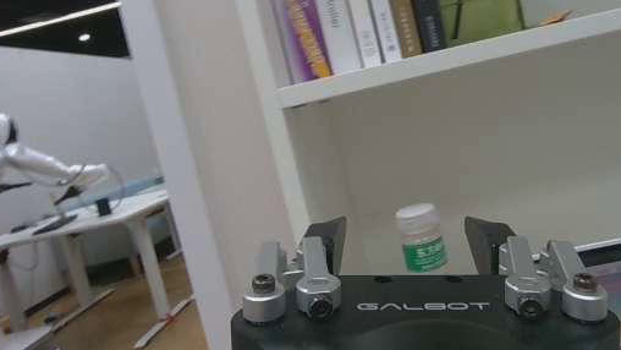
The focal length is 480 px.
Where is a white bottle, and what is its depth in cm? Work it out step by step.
Pixel: (418, 220)
Opposite edges: (402, 242), (440, 233)
Size in the image = sqrt((440 - 402)^2 + (242 - 233)^2) = 39 px
Physical size ≈ 3.7 cm
Depth = focal length * physical size / size in the image = 480 * 3.7 / 39 = 45.5 cm
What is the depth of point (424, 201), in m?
0.677
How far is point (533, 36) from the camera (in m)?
0.416
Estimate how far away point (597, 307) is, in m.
0.125
